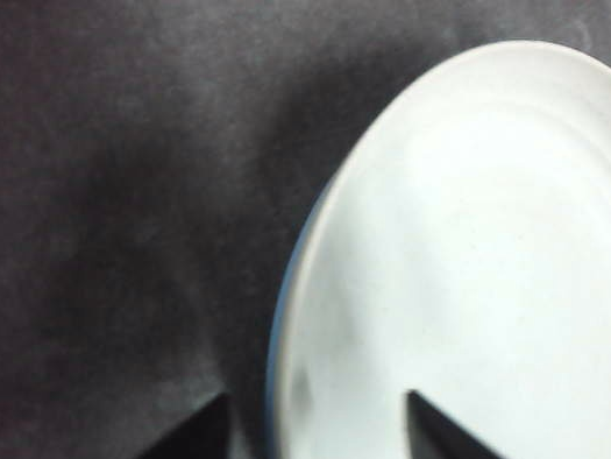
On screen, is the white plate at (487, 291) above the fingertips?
Yep

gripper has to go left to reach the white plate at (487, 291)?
Nope

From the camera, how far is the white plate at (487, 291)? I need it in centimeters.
18.7 centimetres

